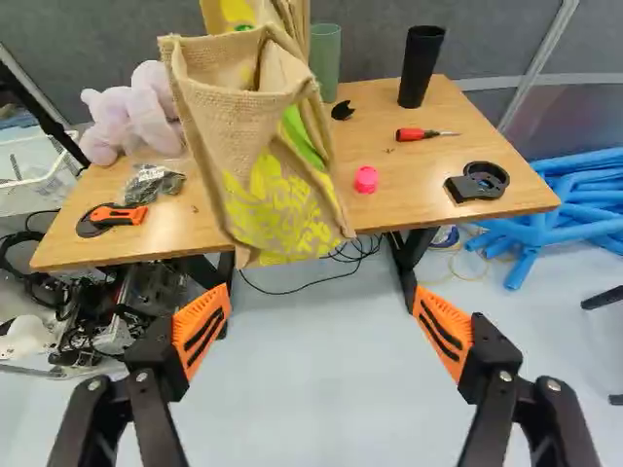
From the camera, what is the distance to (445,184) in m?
0.494

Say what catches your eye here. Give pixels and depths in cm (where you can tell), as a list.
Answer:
- orange-and-black cutter [118,217]: 46.7 cm
- pale pink plush toy [137,111]: 49.5 cm
- wooden table [419,195]: 48.1 cm
- clear plastic packet [157,184]
- green cup [326,60]: 61.1 cm
- black tumbler [421,66]: 58.3 cm

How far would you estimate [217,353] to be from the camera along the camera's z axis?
976mm

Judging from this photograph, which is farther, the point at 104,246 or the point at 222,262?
the point at 222,262

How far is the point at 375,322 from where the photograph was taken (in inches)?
40.59

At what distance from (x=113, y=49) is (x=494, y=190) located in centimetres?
108.9

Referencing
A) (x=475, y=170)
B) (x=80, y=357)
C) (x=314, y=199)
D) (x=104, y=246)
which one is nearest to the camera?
(x=314, y=199)

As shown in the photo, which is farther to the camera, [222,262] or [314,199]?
[222,262]

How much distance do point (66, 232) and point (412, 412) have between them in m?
1.147

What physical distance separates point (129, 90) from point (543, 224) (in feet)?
5.050

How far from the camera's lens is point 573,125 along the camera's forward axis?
1.121 metres

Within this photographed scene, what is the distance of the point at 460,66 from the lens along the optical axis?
886 millimetres

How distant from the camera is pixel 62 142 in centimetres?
58.0

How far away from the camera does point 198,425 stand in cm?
84.0

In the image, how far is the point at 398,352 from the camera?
3.150 feet

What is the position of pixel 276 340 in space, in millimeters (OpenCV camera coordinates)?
(-186, 419, 1001)

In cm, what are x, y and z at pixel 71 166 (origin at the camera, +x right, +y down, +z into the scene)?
(-68.1, -21.0, 61.7)

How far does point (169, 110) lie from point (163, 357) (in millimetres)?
640
